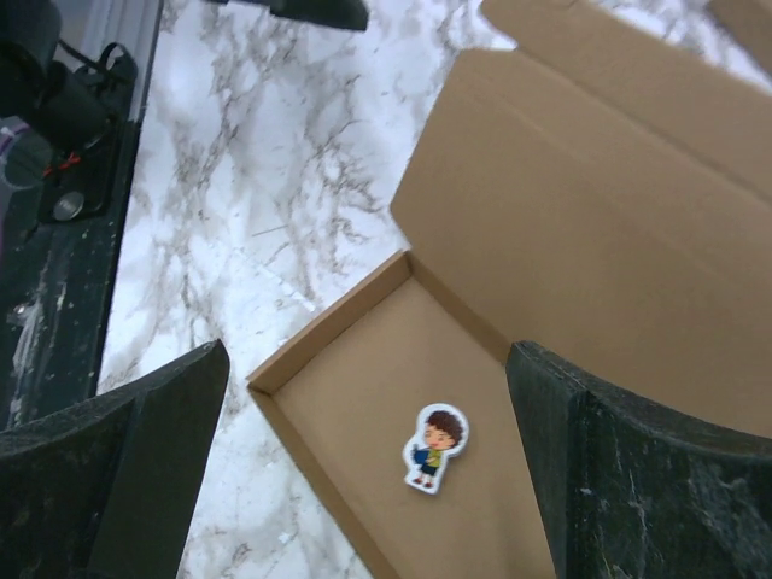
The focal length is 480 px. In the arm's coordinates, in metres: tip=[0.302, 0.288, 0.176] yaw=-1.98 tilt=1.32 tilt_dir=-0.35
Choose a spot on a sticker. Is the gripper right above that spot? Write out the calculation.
Sticker: at (440, 437)
Spot straight below the gripper: (422, 424)
Error right in the picture ~ 0.011 m
Error up in the picture ~ -0.008 m
Picture right, in the arm's axes = (cos(yaw), sin(yaw)) = (cos(-1.98), sin(-1.98)) = (-0.398, -0.917)
Picture up, in the arm's axes = (-sin(yaw), cos(yaw)) = (0.917, -0.398)
Move = error right * picture right + error up * picture up = 0.011 * (-0.398, -0.917) + (-0.008) * (0.917, -0.398) = (-0.012, -0.007) m
Target = tip + move = (0.302, 0.288) + (-0.012, -0.007) = (0.290, 0.281) m
Length of the move = sqrt((-0.012)**2 + (-0.007)**2) = 0.014 m
Lined up (within 0.02 m)? 0.014 < 0.02, so yes
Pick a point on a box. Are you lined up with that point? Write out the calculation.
Box: at (583, 211)
Spot straight below the gripper: (422, 424)
Error right in the picture ~ 0.090 m
Error up in the picture ~ 0.079 m
Picture right, in the arm's axes = (cos(yaw), sin(yaw)) = (cos(-1.98), sin(-1.98)) = (-0.398, -0.917)
Picture up, in the arm's axes = (-sin(yaw), cos(yaw)) = (0.917, -0.398)
Move = error right * picture right + error up * picture up = 0.090 * (-0.398, -0.917) + 0.079 * (0.917, -0.398) = (0.037, -0.114) m
Target = tip + move = (0.302, 0.288) + (0.037, -0.114) = (0.339, 0.174) m
Length of the move = sqrt(0.037**2 + (-0.114)**2) = 0.120 m
Lined up (within 0.02 m)? 0.120 >= 0.02, so no
